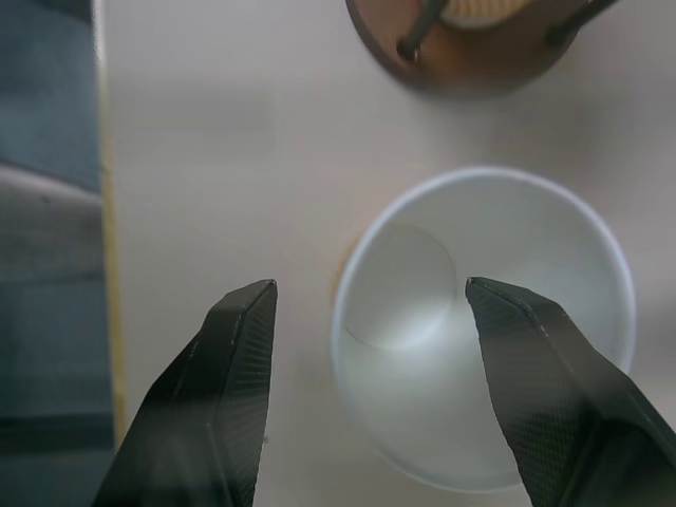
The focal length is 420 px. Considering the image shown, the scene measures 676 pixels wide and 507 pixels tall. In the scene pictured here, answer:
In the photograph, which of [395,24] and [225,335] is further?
[395,24]

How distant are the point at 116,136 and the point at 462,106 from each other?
14.5 cm

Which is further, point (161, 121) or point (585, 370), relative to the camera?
point (161, 121)

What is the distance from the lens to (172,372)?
65mm

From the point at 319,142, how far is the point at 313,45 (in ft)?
0.131

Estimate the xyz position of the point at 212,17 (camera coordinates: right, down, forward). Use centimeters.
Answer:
(-4.9, -9.6, 16.8)

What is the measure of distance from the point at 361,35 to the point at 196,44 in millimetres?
68

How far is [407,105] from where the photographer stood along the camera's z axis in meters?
0.179

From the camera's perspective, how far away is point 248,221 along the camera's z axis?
174 millimetres

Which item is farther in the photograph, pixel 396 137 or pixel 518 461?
pixel 396 137

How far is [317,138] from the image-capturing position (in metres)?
0.176

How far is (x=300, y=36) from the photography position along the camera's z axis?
173 millimetres

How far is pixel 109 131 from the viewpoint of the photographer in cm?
16.5

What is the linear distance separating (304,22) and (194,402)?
163 mm

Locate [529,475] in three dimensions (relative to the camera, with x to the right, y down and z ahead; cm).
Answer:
(3.4, 3.9, 7.1)

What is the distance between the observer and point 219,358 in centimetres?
6.6

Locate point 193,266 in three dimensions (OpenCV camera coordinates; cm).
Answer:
(-5.7, 0.6, 17.2)

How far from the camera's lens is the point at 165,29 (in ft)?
0.543

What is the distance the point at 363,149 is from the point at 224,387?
137 mm

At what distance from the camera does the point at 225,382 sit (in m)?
0.063

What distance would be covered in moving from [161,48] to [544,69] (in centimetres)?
16.3
